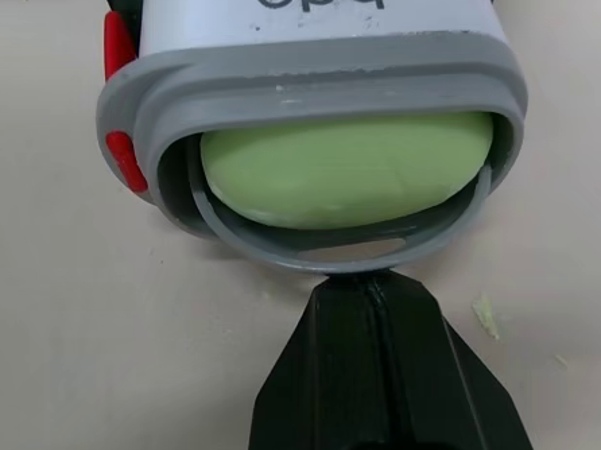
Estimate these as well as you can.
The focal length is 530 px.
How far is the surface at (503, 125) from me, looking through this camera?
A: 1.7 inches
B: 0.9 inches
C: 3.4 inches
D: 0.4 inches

C

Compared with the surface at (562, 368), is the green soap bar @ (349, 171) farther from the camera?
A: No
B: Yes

A

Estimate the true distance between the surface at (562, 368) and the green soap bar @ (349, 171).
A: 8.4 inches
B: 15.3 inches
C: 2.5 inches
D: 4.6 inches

C

